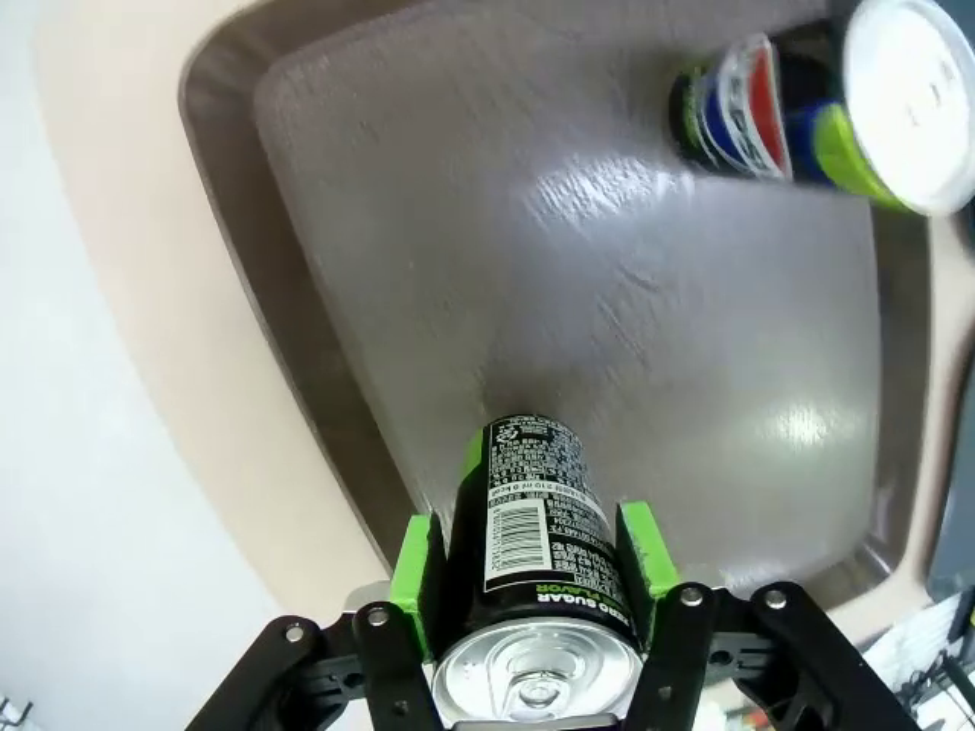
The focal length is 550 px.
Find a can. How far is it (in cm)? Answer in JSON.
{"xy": [540, 643], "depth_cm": 10.2}
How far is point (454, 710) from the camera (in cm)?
10.8
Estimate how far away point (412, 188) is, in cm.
20.3
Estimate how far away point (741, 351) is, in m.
0.231
